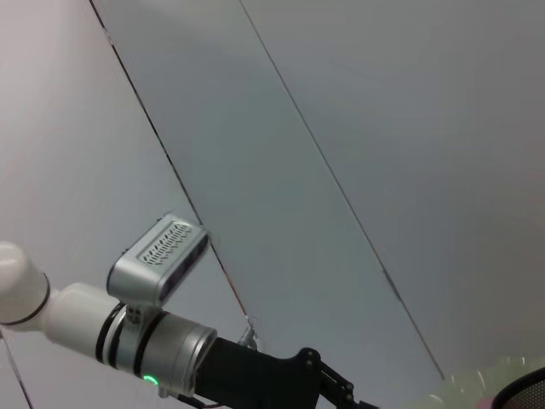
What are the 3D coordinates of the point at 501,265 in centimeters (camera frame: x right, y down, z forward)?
(24.9, 6.6, 58.0)

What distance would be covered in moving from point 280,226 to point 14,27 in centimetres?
66.0

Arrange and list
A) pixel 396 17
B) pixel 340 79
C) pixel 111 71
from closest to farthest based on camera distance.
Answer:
1. pixel 396 17
2. pixel 340 79
3. pixel 111 71

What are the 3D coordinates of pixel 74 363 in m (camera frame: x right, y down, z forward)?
(-0.336, 0.260, 0.858)

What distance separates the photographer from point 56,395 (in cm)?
83.0

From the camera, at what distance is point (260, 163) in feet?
2.78

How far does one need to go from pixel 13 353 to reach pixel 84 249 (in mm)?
202

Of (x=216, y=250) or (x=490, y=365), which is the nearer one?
(x=490, y=365)

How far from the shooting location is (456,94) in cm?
55.9

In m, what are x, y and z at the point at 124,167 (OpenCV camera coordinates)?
(-0.303, -0.076, 1.022)

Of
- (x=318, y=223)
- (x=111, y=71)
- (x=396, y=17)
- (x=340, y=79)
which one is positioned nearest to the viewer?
(x=396, y=17)

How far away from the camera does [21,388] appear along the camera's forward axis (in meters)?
0.81

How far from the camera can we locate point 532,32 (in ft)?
1.60

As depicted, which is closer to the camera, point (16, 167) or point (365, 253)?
point (365, 253)

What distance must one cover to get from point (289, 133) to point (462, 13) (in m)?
0.31

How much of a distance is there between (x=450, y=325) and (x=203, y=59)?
0.57 m

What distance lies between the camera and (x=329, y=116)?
2.300 ft

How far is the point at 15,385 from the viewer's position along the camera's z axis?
0.81 m

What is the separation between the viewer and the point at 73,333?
18.48 inches

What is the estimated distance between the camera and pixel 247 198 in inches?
35.68

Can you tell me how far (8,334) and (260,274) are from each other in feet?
1.39

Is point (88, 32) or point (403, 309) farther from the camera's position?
point (88, 32)

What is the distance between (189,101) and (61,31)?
0.34 meters
